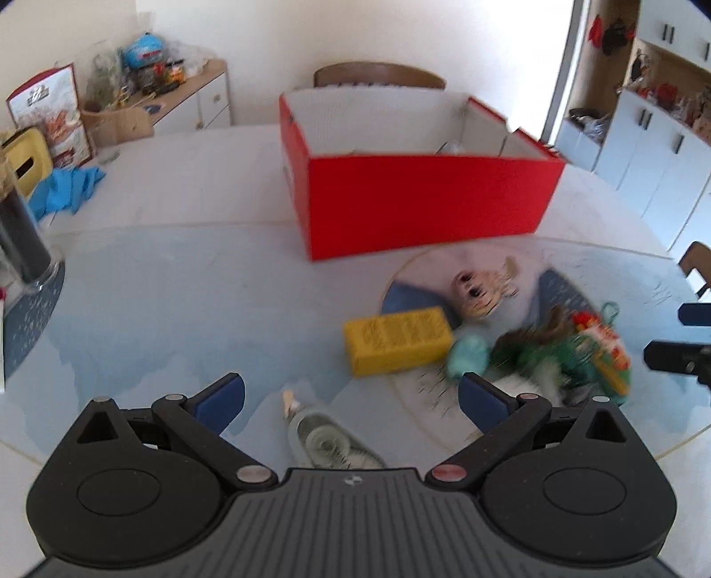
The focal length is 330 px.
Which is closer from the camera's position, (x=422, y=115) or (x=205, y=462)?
(x=205, y=462)

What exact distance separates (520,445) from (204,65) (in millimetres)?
1309

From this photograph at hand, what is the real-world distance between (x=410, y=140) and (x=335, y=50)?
802 millimetres

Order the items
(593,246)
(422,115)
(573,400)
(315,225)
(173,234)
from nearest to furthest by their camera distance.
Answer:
(573,400)
(315,225)
(173,234)
(593,246)
(422,115)

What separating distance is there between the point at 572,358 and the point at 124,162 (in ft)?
2.320

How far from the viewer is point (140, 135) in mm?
547

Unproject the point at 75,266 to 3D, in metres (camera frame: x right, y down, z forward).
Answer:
(-0.329, -0.035, 0.294)

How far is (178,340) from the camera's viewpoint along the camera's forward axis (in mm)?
245

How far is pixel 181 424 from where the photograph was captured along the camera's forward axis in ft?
0.258

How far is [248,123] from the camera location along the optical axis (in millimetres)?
1122

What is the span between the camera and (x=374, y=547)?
39mm

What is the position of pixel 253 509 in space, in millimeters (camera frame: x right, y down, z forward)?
(-17, 37, 47)

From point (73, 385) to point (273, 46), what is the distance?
1.178 m

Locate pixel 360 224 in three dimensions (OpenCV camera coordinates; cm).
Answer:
(0.8, -6.2, 28.7)

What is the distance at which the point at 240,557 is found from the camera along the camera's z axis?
1.41 inches

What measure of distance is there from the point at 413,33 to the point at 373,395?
1.199 m

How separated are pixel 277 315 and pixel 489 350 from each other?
0.577 feet

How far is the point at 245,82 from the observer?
0.995m

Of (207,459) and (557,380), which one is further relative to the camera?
(557,380)

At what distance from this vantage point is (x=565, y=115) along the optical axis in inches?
88.25

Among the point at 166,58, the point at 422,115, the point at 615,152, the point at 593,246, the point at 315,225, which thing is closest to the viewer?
the point at 315,225

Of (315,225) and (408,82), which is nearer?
(315,225)

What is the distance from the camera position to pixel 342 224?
281mm
